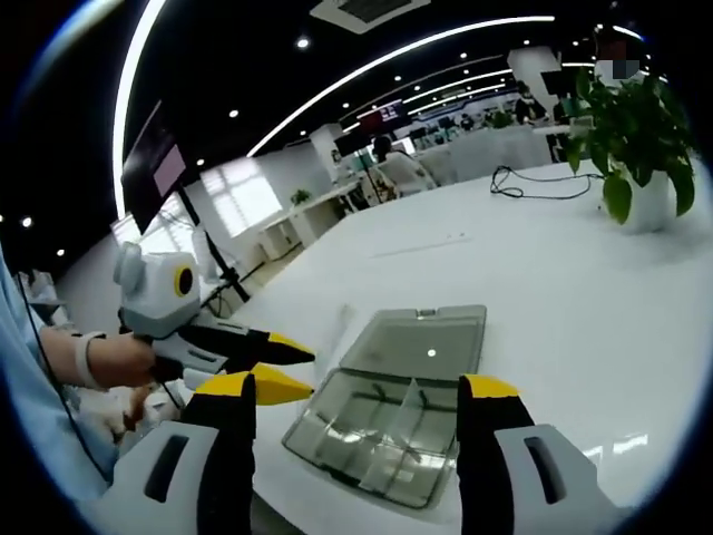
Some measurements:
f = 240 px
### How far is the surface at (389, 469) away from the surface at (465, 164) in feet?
3.8 feet.

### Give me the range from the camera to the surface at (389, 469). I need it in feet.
0.5 feet.

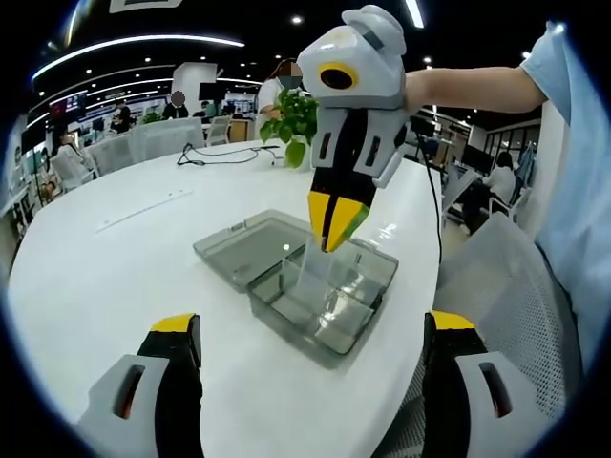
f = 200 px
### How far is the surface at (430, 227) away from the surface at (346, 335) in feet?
1.3 feet.

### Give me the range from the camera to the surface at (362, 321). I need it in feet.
0.6 feet.

